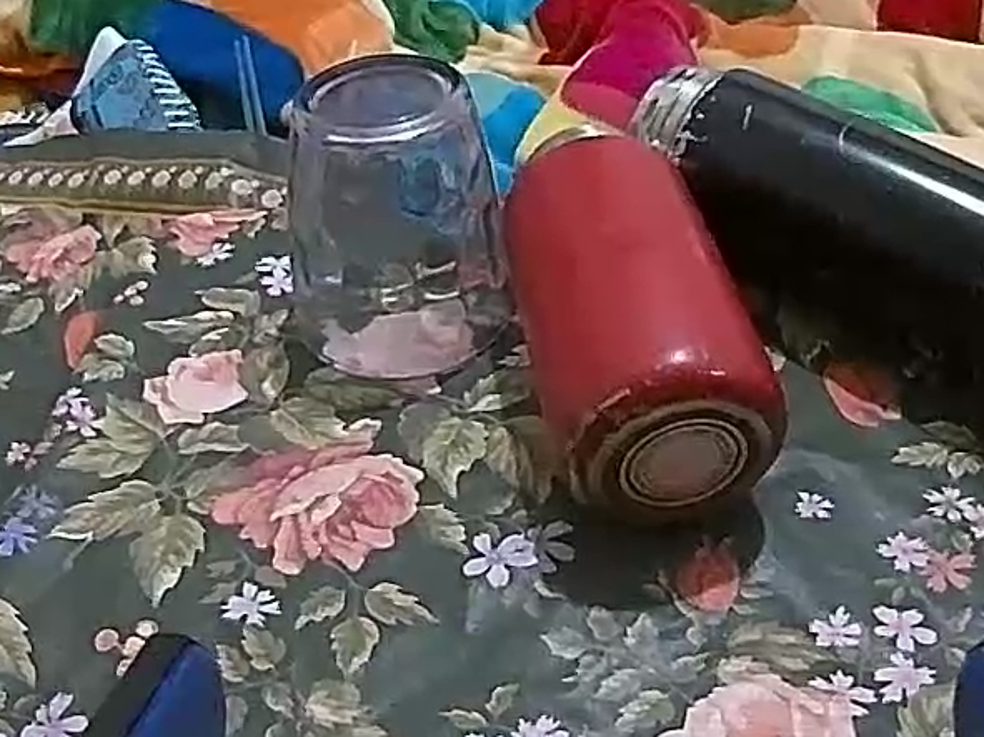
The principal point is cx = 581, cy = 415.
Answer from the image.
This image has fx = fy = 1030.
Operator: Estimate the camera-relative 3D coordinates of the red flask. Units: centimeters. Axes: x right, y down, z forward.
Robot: 1.5, 0.1, 23.5
